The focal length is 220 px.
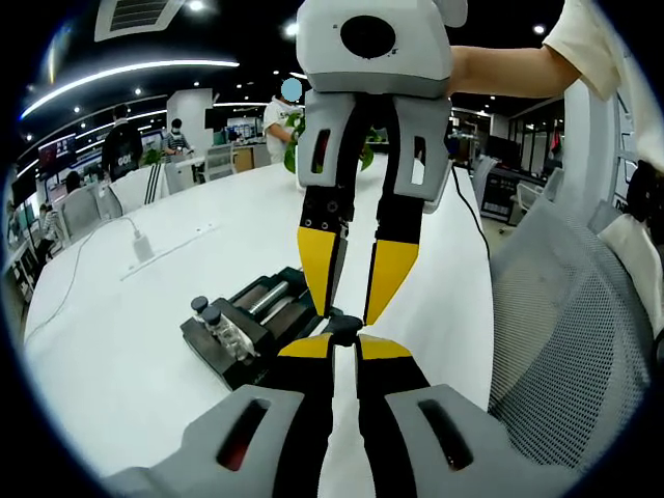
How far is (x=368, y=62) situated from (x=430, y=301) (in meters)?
0.27

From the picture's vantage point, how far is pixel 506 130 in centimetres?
387.0

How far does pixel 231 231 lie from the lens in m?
0.46

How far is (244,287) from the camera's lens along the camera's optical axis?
0.951ft

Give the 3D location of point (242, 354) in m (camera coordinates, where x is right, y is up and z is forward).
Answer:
(-0.083, -0.096, 0.159)

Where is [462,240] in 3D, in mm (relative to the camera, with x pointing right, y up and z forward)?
(267, 7, 426)

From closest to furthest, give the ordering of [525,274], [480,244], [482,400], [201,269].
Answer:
1. [482,400]
2. [525,274]
3. [201,269]
4. [480,244]

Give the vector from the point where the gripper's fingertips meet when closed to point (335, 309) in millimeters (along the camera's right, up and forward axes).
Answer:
(-8, -19, 134)

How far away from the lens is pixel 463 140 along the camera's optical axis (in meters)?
3.71

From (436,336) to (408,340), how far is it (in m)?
0.04

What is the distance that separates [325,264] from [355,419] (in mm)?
140

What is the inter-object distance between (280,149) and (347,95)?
161.9 cm

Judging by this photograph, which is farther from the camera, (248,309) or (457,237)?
(457,237)

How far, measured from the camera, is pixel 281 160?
1585 mm

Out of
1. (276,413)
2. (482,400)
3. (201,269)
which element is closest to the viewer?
(276,413)

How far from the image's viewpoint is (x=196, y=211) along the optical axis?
23.17 inches

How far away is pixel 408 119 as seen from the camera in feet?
0.33

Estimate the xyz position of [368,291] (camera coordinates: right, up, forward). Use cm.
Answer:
(1.5, -2.3, 10.6)

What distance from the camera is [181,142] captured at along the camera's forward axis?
9.163ft

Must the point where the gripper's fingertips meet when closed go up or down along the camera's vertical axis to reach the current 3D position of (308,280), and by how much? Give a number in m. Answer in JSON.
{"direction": "up", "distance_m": 0.039}

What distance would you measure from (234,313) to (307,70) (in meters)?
0.21

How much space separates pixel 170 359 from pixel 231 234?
12.38 inches

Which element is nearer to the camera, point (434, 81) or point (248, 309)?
point (434, 81)

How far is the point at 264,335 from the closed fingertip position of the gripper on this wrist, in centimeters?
9.1

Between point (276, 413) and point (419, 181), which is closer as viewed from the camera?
point (276, 413)

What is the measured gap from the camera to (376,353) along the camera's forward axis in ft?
0.29

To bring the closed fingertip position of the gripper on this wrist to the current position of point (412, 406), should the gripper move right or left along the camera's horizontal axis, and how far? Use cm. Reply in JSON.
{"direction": "right", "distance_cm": 1.9}
